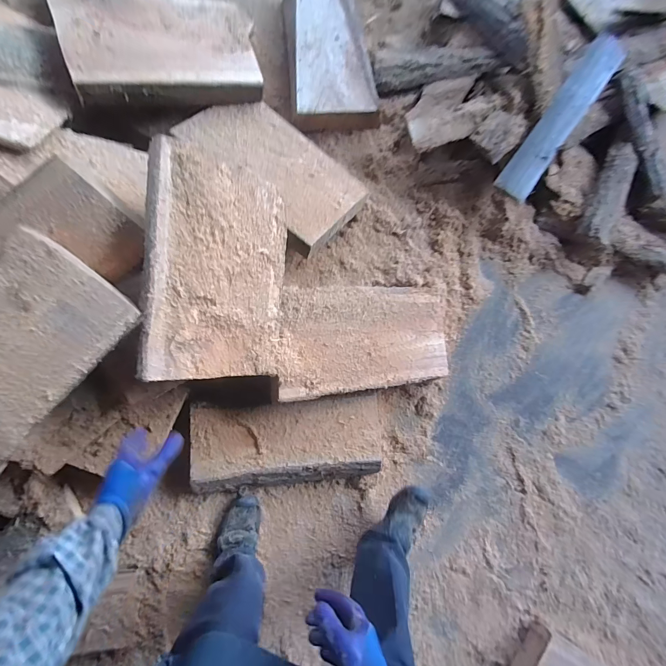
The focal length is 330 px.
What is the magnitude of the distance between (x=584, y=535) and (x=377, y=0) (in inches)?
77.15

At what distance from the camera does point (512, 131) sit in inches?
39.59

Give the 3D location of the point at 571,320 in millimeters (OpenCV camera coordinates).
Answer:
(806, -43, 1120)

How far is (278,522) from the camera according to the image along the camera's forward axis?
0.95 m

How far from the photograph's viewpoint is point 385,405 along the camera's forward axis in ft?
3.37

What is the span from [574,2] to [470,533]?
1.78 m

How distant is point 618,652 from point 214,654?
1303 millimetres

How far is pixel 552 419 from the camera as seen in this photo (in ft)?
3.58

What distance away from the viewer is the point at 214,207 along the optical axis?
2.329 feet

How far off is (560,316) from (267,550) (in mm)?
1187

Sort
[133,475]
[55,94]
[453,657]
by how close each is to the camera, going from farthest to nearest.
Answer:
[453,657] > [55,94] > [133,475]

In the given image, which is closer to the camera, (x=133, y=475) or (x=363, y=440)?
(x=133, y=475)

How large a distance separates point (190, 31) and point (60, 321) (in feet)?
2.88

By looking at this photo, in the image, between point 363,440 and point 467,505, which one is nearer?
point 363,440

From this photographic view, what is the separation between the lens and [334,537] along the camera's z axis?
3.191ft

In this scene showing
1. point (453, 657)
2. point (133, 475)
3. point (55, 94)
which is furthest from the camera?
point (453, 657)

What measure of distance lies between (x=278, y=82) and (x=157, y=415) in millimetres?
1137

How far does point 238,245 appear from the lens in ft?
2.46

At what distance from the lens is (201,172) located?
0.69 meters

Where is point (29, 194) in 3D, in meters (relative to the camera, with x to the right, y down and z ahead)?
(-0.569, -0.261, 0.621)

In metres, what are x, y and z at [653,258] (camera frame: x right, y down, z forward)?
(1.068, -0.249, 1.104)

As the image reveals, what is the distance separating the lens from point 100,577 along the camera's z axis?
395mm
